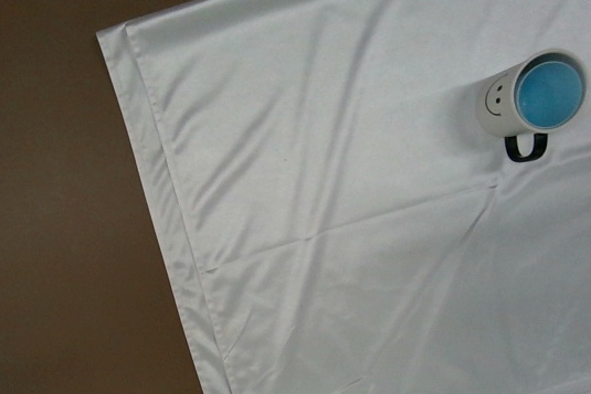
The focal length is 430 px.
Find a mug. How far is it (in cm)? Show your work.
Pixel: (536, 95)
Edges: (508, 68), (560, 127)
Size in the image = sqrt((560 - 508)**2 + (127 - 68)**2) = 79 px
Physical size ~ 9.4 cm
Depth = focal length * physical size / size in the image = 430 * 9.4 / 79 = 51.2 cm
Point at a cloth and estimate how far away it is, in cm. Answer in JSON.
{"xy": [361, 249], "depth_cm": 62.2}
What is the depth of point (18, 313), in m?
0.631
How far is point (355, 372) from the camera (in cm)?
65.3
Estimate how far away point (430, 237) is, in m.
0.620
